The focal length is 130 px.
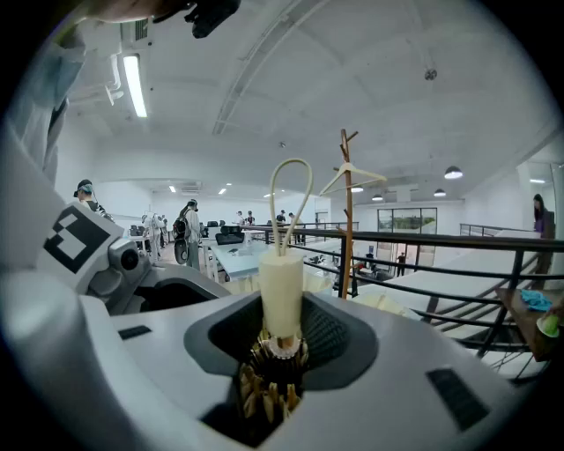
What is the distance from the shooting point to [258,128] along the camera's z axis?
2.675 metres

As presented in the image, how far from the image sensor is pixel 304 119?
249.1 centimetres

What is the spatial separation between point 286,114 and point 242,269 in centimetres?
305.1

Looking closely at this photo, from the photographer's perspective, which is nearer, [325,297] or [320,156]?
[325,297]

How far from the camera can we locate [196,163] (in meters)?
2.666

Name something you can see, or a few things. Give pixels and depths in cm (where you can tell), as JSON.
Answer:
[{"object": "pale hanger", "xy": [352, 175]}, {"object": "cream handle", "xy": [283, 286], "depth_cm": 8.5}]

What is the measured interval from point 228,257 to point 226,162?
264.3 centimetres

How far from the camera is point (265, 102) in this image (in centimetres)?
197.1

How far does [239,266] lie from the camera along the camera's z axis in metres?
1.075

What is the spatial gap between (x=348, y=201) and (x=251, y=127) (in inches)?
119.81

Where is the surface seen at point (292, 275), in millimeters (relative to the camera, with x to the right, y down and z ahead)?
(7, 33, 86)

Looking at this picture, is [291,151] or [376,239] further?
[291,151]

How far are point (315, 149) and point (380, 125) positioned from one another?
6.223 feet

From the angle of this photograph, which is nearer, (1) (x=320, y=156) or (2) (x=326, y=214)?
(1) (x=320, y=156)

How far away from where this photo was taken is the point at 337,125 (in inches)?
101.67

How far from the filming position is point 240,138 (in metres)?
2.869

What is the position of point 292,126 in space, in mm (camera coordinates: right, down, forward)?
(264, -2365, 2722)

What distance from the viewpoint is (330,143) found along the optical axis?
326.7 centimetres
